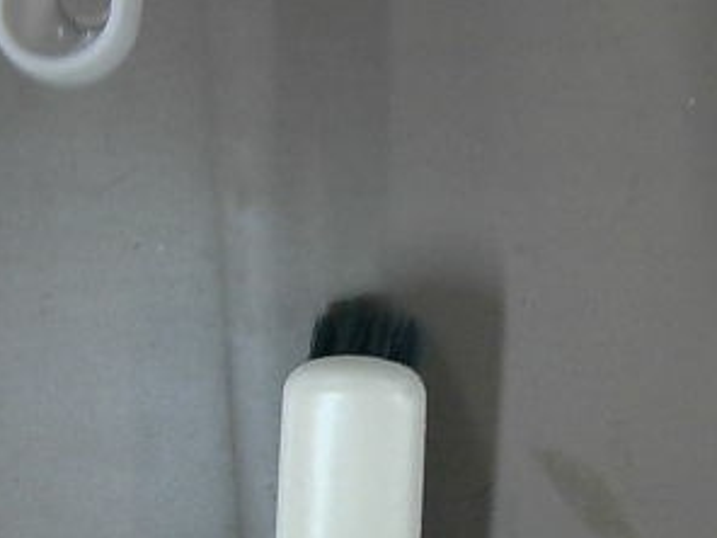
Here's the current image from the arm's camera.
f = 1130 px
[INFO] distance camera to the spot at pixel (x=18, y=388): 38.8 centimetres
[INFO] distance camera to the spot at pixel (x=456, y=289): 36.2 centimetres
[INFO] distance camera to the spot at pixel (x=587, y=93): 34.6 centimetres
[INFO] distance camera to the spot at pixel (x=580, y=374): 36.2 centimetres
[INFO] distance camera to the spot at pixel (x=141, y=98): 36.5 centimetres
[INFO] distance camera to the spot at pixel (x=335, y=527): 32.4 centimetres
